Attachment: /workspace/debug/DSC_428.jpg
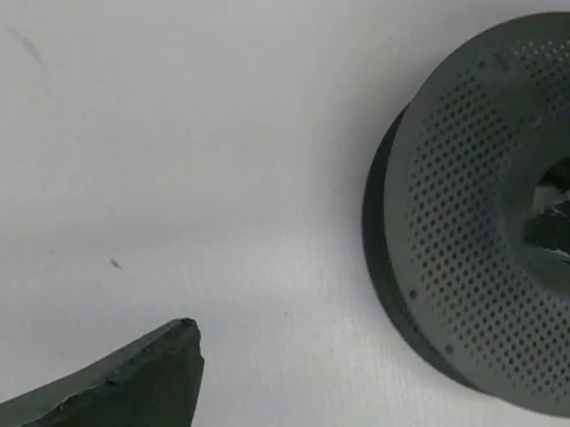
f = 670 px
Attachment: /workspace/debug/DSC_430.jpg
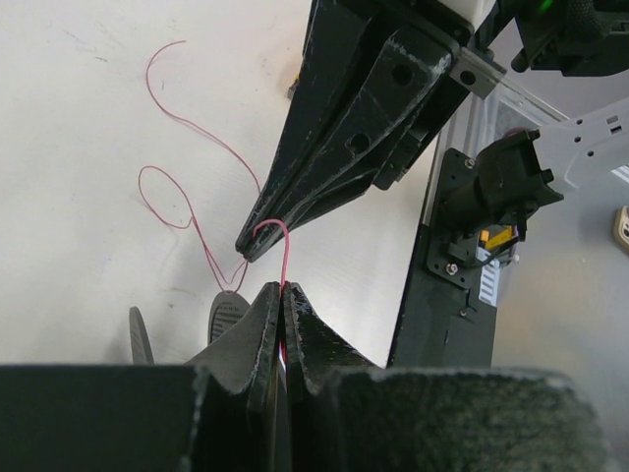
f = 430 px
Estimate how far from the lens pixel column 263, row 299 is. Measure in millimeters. 121 millimetres.
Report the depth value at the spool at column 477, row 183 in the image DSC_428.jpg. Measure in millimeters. 306 millimetres.
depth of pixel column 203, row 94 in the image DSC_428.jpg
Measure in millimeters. 380 millimetres.
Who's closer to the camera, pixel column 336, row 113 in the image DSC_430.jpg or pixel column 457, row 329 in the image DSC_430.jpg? Pixel column 336, row 113 in the image DSC_430.jpg.
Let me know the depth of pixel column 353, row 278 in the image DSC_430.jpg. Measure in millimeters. 485 millimetres.
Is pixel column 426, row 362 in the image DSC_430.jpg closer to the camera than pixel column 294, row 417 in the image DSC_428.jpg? Nope.
